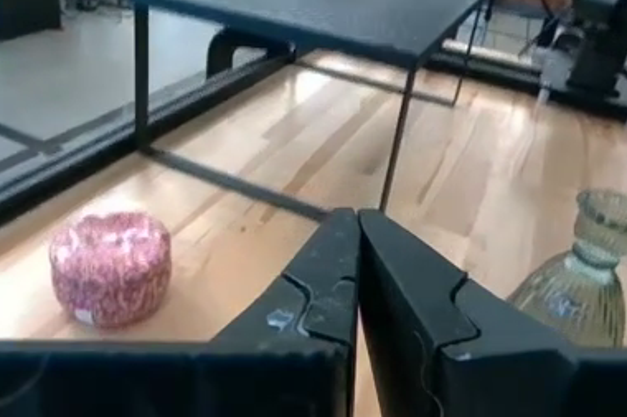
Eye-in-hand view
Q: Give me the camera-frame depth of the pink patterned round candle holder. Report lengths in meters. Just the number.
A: 0.284
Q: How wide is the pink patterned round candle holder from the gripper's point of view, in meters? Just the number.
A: 0.059
